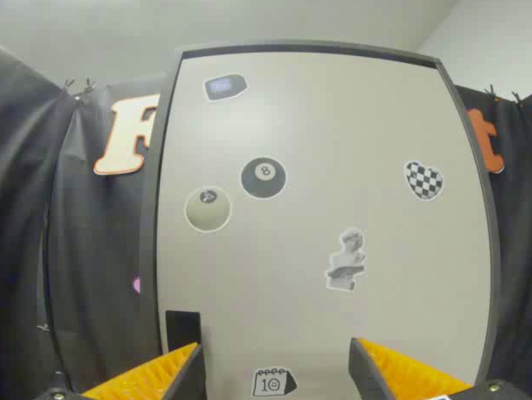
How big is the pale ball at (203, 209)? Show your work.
Real size ~ 4.3 cm
Edges: (184, 209), (231, 209)
Size in the image = 231 - 184 = 47 px
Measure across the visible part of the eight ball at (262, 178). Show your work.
Real size ~ 4.1 cm
Edges: (241, 178), (286, 178)
Size in the image = 286 - 241 = 45 px
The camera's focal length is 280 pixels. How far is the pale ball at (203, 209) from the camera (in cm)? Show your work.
Depth = focal length * real size / size in the image = 280 * 4.3 / 47 = 25.6 cm
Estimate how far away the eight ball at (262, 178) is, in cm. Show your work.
Depth = focal length * real size / size in the image = 280 * 4.1 / 45 = 25.5 cm
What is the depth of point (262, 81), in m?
0.27
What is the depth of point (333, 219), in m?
0.24
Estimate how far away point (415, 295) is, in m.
0.24
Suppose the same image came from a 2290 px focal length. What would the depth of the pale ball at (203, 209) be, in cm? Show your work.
Depth = focal length * real size / size in the image = 2290 * 4.3 / 47 = 209.5 cm
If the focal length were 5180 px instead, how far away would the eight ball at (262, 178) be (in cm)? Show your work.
Depth = focal length * real size / size in the image = 5180 * 4.1 / 45 = 472.0 cm
